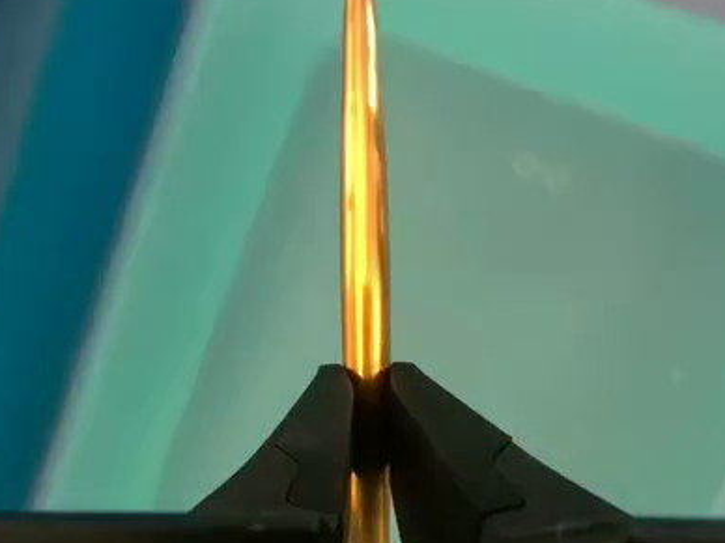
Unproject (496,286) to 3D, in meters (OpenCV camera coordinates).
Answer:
(0.041, 0.005, 0.195)

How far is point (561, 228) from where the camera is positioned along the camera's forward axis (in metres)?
0.19

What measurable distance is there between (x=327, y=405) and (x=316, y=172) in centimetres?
12.6

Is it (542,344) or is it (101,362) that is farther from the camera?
(101,362)

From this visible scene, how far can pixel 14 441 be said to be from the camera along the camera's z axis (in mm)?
192

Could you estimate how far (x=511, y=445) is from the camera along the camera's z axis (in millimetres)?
76

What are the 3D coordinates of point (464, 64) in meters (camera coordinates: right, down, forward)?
(0.031, -0.063, 0.190)

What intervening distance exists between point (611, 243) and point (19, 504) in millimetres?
226

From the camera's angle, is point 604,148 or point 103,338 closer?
point 604,148

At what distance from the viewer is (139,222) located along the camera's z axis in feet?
0.69

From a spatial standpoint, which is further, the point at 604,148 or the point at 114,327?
the point at 114,327

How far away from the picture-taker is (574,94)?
0.19 meters

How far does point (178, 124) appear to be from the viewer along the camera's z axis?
0.20 m

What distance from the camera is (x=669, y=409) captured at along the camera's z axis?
0.19 meters

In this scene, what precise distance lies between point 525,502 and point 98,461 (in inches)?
8.24

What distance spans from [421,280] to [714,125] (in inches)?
3.73

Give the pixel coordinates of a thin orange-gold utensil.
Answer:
(359, 167)

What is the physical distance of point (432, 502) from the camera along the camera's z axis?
0.242 feet
